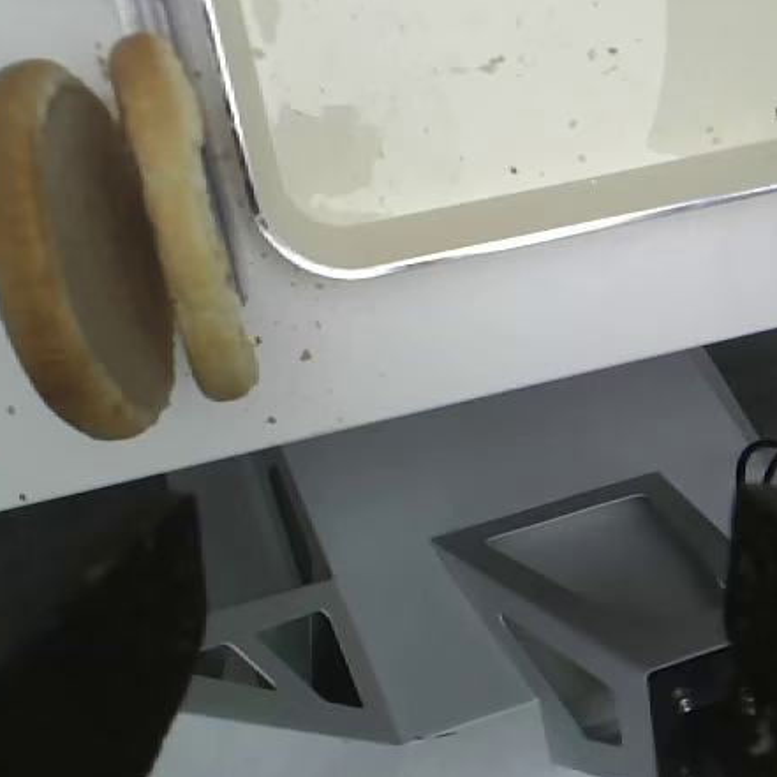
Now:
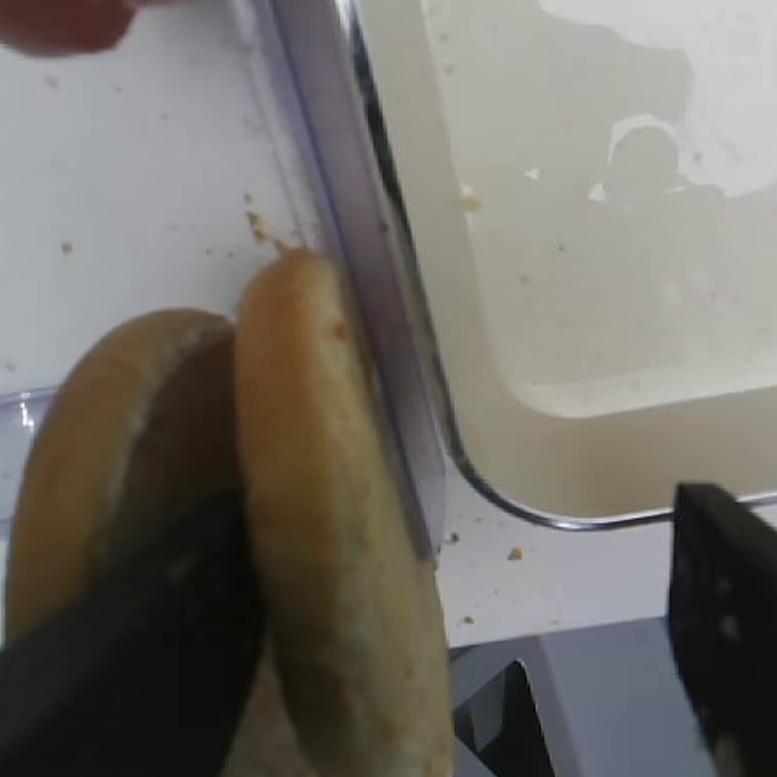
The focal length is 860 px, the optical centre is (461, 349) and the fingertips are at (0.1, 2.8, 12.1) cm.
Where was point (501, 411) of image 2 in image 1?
[289, 212]
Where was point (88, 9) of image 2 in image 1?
out of view
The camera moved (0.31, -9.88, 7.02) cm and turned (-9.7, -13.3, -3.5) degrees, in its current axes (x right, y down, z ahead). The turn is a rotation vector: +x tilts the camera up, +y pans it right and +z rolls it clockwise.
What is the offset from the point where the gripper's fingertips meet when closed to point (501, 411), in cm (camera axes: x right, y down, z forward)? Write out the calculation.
In image 1: (289, 212)
Lens distortion: small
With the camera's turn undone = (289, 212) rotated by (9.7, 13.3, 3.5) degrees = (502, 56)
Disparity in y = 56 - 411 = -355 px
Pixels from centre = 56 - 349 = -293 px
Depth = (focal length * move down - pixels from centre * move ahead) / disparity = (860 * (-9.88) - (-293) * 7.02) / (-355) = (-8496.8 - (-2056.86)) / (-355) = -6439.94 / (-355) = 18.1 cm
Right of the camera = (x - centre x) * depth / focal length = (501 - 461) * 18.1 / 860 = 0.8 cm
Down from the camera = (y - centre y) * depth / focal length = (411 - 349) * 18.1 / 860 = 1.3 cm
From the fingertips = (right, down, depth) - fingertips = (0.8, 1.3, 18.1) - (0.1, 2.8, 12.1) = (0.7, -1.5, 6.0) cm
Is that point where the fingertips would close? no
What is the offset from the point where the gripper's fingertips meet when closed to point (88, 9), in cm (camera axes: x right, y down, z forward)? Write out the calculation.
In image 1: out of view, so can't triangulate
Estimated depth ≈ 10.1 cm
Right of the camera = (x - centre x) * depth / focal length = (88 - 461) * 10.1 / 860 = -4.4 cm
Down from the camera = (y - centre y) * depth / focal length = (9 - 349) * 10.1 / 860 = -4.0 cm
From the fingertips = (right, down, depth) - fingertips = (-4.4, -4.0, 10.1) - (0.1, 2.8, 12.1) = (-4.5, -6.8, -2.0) cm
Is that point where the fingertips would close? no
